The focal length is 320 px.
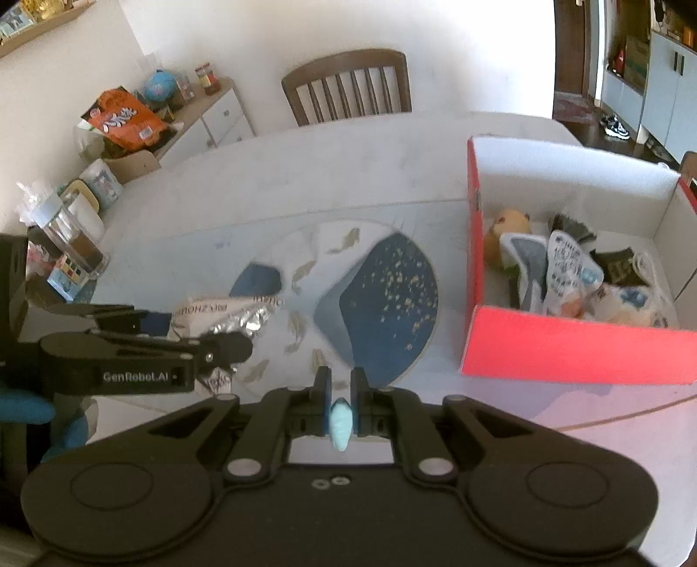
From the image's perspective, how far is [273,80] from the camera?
1.05m

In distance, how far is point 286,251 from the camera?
403mm

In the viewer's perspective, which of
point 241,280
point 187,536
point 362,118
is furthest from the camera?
point 362,118

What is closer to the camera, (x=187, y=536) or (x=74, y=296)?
(x=187, y=536)

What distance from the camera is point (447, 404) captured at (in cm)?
8.6

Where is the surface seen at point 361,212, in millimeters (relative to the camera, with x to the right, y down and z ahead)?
(25, -111, 412)

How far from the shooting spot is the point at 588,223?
0.997 ft

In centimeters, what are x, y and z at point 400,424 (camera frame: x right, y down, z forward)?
(1.4, 3.1, 7.5)

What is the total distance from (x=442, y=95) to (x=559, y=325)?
1.21m

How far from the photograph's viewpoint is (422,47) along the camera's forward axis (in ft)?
2.90

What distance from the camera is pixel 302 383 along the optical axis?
294 mm

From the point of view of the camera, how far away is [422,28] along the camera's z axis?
818 mm

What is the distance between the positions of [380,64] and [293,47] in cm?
33.8

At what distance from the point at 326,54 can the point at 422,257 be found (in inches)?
41.78

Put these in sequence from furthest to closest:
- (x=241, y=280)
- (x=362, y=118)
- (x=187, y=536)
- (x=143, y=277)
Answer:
(x=362, y=118) > (x=143, y=277) > (x=241, y=280) > (x=187, y=536)

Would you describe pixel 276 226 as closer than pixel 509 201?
No

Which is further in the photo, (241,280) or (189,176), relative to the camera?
(189,176)

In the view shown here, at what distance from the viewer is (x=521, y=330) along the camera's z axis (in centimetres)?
18.3

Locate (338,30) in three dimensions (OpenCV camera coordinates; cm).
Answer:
(-1.1, -95.4, 86.8)

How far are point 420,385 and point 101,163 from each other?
94.2 centimetres

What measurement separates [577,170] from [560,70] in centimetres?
292.5

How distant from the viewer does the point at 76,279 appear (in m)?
0.52

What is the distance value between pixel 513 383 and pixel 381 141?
0.44m
